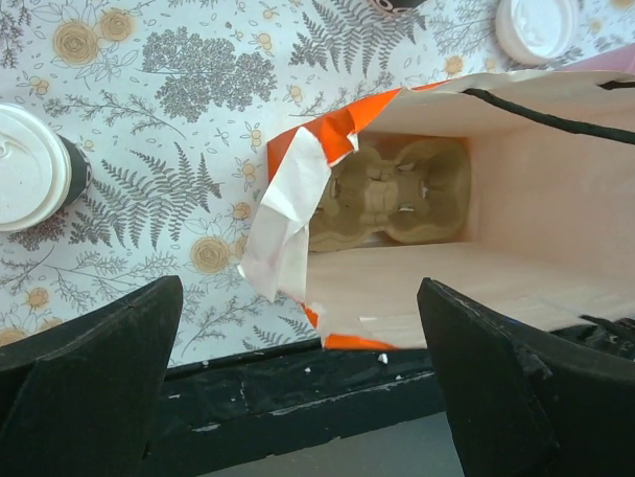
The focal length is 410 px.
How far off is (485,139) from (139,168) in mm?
346

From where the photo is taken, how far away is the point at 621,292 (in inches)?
10.18

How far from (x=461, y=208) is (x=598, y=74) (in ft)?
0.795

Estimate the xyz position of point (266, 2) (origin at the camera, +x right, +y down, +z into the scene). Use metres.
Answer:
(-0.051, -0.236, 0.407)

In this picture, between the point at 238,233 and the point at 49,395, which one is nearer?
the point at 49,395

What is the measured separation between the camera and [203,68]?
1.319 feet

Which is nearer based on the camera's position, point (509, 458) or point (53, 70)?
point (509, 458)

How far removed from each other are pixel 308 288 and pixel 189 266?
18.7cm

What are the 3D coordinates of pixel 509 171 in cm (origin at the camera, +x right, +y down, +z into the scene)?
(17.5, -6.2, 37.9)

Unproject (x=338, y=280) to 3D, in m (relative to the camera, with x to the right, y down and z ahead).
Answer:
(0.016, 0.032, 0.316)

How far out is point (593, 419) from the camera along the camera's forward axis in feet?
0.203

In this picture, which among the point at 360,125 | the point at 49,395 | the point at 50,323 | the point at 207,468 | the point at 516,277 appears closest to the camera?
the point at 49,395

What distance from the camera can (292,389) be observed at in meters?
0.470

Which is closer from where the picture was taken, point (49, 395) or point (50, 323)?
point (49, 395)

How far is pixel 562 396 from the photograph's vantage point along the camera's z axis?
0.069 meters

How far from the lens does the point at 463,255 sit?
0.385 meters

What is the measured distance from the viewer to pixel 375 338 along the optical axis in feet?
0.632

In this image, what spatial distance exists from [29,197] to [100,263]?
0.445 feet

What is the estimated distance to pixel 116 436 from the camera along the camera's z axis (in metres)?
0.098

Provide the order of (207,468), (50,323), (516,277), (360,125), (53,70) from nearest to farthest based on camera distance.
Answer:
(360,125)
(516,277)
(53,70)
(50,323)
(207,468)

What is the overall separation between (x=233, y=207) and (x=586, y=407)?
390 millimetres

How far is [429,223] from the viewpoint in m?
0.434

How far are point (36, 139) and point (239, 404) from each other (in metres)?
0.332
